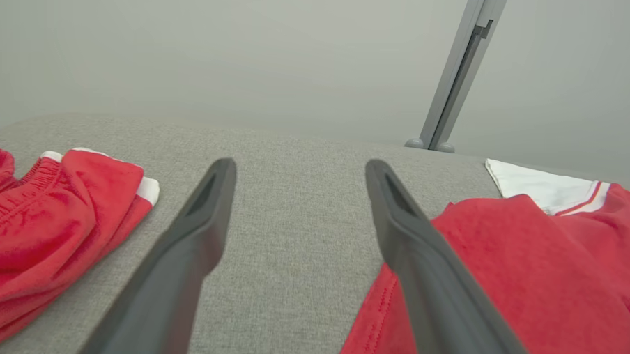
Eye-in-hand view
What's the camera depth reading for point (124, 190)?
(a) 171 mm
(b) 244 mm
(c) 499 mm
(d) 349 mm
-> (b) 244 mm
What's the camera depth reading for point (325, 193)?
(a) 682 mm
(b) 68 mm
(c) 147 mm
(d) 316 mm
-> (d) 316 mm
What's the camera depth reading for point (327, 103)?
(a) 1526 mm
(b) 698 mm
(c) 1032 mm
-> (b) 698 mm
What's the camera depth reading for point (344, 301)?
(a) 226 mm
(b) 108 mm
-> (a) 226 mm
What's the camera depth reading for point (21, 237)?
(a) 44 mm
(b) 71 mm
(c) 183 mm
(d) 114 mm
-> (c) 183 mm
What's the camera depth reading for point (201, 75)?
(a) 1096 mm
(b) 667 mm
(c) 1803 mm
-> (b) 667 mm
